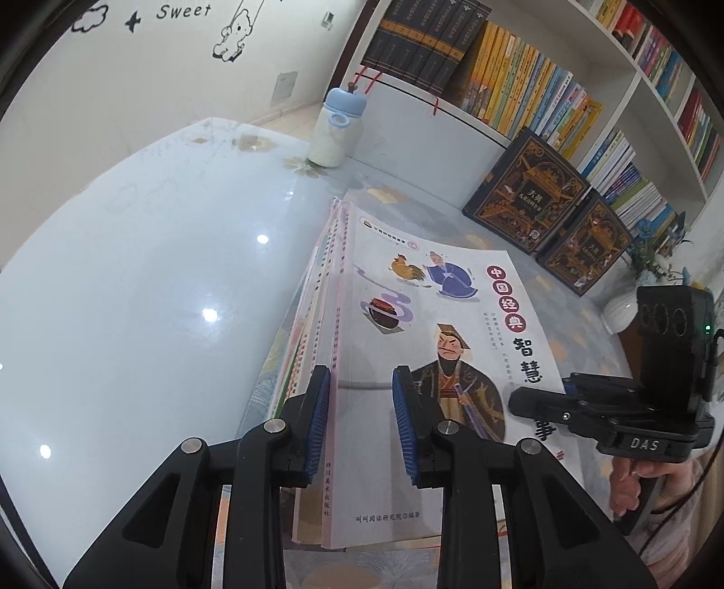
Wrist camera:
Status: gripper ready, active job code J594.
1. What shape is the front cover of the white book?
Rectangular
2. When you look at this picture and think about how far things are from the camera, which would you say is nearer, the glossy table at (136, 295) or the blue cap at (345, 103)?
glossy table
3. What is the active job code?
The active job code is J594.
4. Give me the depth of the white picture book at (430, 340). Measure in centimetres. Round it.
18
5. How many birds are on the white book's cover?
There is one bird on the cover.
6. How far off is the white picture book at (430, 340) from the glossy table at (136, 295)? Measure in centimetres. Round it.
24
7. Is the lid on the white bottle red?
No, it's light blue.
